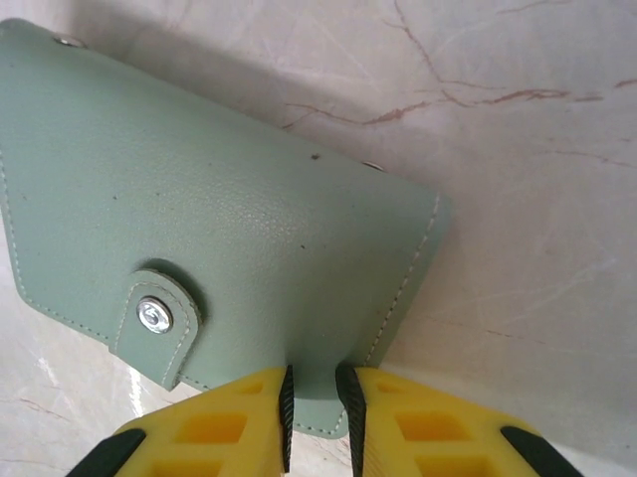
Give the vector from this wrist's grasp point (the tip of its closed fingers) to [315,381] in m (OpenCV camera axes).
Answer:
(-0.001, -0.002, -0.002)

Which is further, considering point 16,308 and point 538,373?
point 16,308

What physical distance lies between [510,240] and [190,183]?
0.211 feet

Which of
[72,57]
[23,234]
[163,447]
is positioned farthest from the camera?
[23,234]

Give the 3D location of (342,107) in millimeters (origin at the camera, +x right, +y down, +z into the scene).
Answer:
(6, -27, 80)

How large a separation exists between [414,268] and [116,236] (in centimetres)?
6.8

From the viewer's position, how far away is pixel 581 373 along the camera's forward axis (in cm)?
7.9

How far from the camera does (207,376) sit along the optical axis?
0.101m

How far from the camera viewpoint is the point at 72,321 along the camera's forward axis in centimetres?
11.4

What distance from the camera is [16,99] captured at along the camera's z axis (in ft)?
0.276

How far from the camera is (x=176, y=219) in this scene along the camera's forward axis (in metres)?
0.083

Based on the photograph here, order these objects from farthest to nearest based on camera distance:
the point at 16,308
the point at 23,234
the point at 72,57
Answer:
the point at 16,308 > the point at 23,234 > the point at 72,57

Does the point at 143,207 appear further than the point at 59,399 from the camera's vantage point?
No

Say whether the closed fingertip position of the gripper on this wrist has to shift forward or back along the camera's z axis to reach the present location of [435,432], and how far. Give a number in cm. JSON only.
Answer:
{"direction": "back", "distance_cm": 2.1}

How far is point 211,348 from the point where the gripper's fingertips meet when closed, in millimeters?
28

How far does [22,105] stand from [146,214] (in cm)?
3.6

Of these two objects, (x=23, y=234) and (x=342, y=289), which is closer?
(x=342, y=289)

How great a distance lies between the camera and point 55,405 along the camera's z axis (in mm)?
172

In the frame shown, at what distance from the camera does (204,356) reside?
0.321 ft

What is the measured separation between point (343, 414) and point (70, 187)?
85 mm

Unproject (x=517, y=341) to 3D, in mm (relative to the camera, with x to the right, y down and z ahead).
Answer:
(43, 22, 82)

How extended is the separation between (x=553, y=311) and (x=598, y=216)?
21 millimetres

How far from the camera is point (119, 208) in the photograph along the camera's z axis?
0.287ft

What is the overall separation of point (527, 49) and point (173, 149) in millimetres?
66

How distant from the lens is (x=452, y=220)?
7.9 cm

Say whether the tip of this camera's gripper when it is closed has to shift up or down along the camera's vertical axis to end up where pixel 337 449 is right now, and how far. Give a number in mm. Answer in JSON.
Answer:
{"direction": "down", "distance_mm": 26}

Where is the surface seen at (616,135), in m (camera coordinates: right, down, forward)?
(0.050, -0.017, 0.064)
